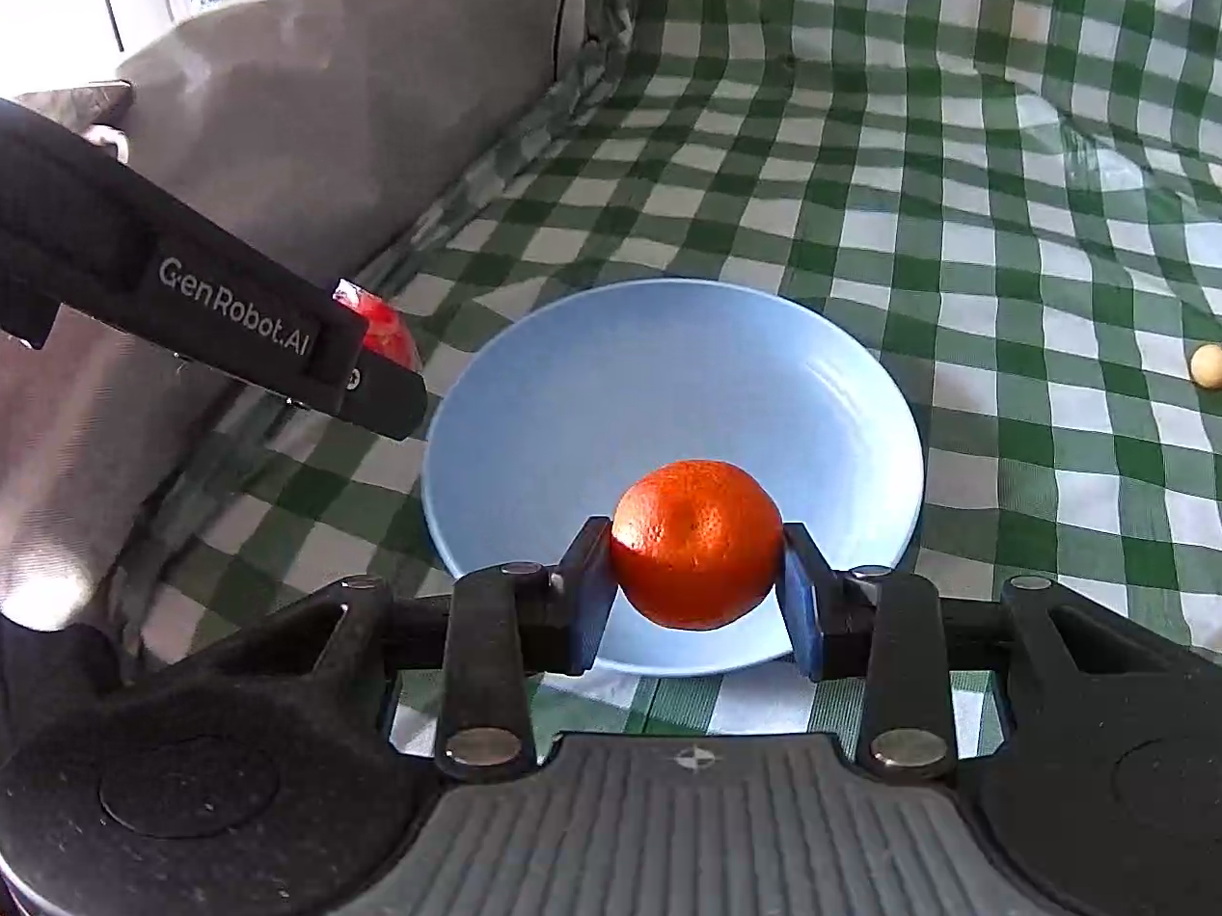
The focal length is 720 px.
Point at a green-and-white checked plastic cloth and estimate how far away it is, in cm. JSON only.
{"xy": [1056, 55], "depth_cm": 50.6}
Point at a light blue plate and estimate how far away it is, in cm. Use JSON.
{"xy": [617, 381], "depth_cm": 32.8}
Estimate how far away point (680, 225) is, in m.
0.425
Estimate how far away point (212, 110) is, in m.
0.275
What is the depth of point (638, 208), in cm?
43.8
